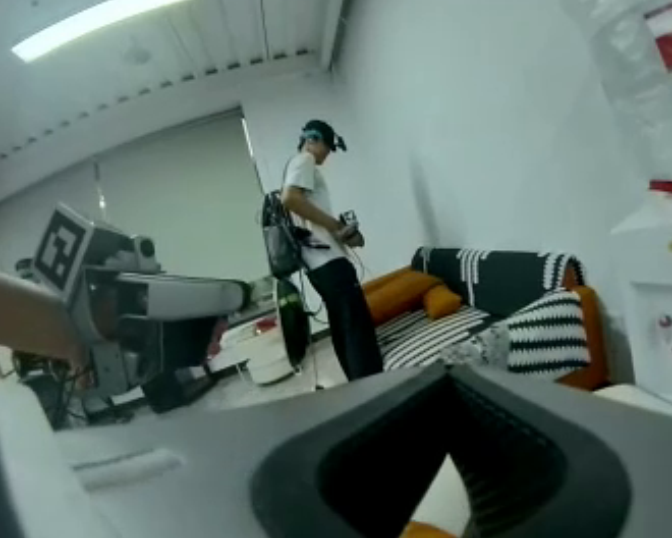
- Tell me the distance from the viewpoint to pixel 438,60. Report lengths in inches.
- 46.6 inches
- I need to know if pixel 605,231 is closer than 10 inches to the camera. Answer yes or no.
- no
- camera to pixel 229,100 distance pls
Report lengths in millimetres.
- 3048 millimetres
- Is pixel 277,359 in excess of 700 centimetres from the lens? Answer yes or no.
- no
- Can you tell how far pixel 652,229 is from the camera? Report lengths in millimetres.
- 298 millimetres
